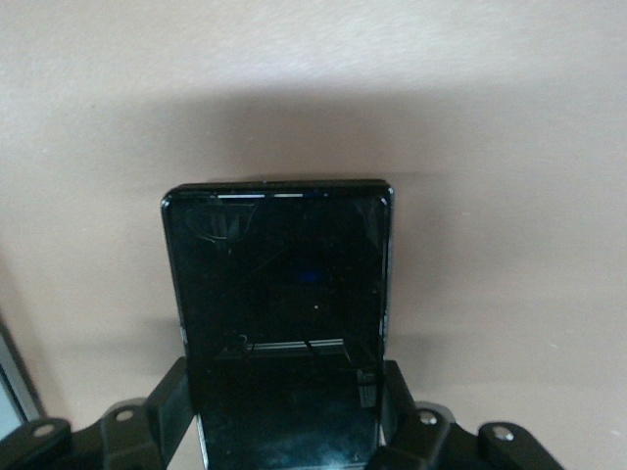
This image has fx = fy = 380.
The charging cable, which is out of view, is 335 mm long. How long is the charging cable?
335 mm long
So how far away from us is the glossy black phone at <279, 274> in this picture? Roughly is fine.
Around 124 millimeters
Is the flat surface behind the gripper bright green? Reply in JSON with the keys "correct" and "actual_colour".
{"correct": false, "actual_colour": "beige"}
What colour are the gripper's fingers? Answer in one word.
Black
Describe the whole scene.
A dark, glossy rectangular device that looks like a phone is between the two fingers of a gripper. Behind it is a plain, pale surface with soft shadows, and part of another object shows at the left edge.
